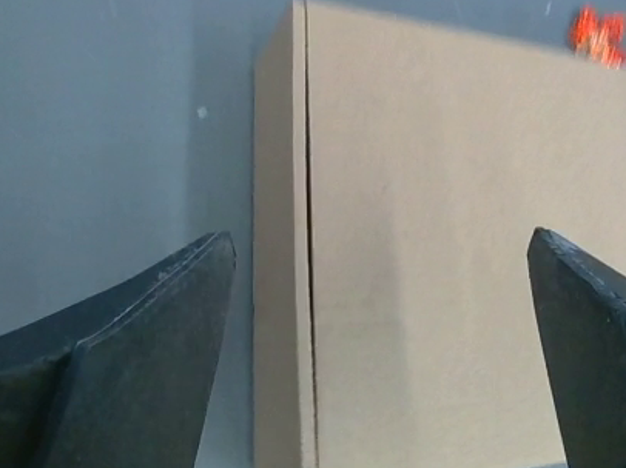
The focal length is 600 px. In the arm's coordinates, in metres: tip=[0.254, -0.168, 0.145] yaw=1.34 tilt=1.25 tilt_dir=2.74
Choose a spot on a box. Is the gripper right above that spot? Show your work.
Box: at (417, 145)
Going straight down, the gripper lands at: (280, 286)
Error right in the picture ≈ 0.049 m
Error up in the picture ≈ 0.058 m
Picture right, in the arm's axes = (cos(yaw), sin(yaw)) = (cos(1.34), sin(1.34)) = (0.229, 0.973)
Picture up, in the arm's axes = (-sin(yaw), cos(yaw)) = (-0.973, 0.229)
Move = error right * picture right + error up * picture up = 0.049 * (0.229, 0.973) + 0.058 * (-0.973, 0.229) = (-0.045, 0.061) m
New position = tip + move = (0.254, -0.168) + (-0.045, 0.061) = (0.209, -0.107) m
Distance to move = sqrt((-0.045)^2 + 0.061^2) = 0.076 m
Lined up (within 0.02 m)? 0.076 >= 0.02, so no
